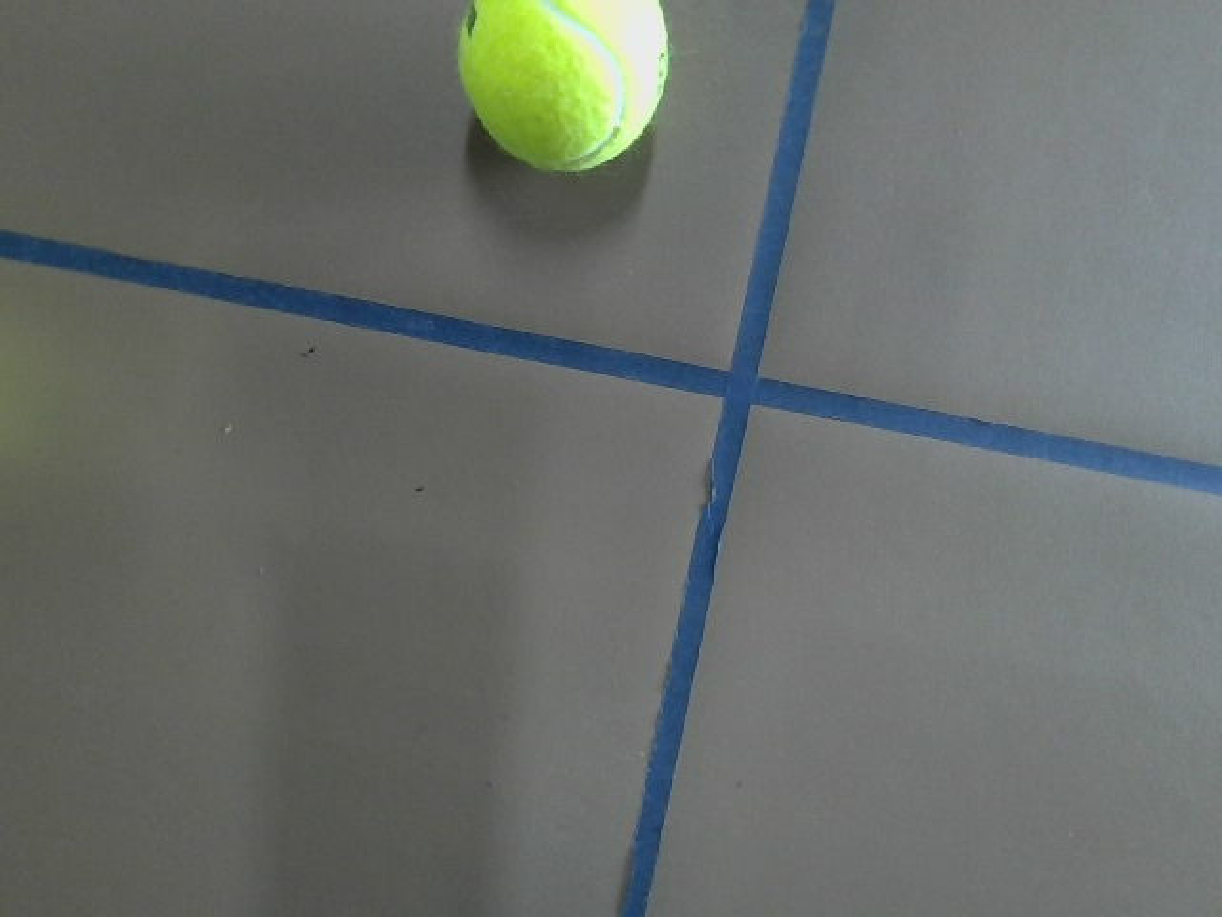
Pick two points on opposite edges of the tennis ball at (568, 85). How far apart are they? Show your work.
Physical size ~ 6.2 cm
Endpoints: (464, 85), (663, 85)
Apparent size = 663 - 464 = 199 px
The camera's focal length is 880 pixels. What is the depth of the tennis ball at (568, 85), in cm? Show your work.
Distance = focal length * physical size / apparent size = 880 * 6.2 / 199 = 27.4 cm
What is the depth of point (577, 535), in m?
0.333
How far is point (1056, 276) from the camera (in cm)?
32.5
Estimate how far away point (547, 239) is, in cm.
32.6
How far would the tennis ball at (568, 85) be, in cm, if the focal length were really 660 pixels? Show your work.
Distance = focal length * physical size / apparent size = 660 * 6.2 / 199 = 20.6 cm
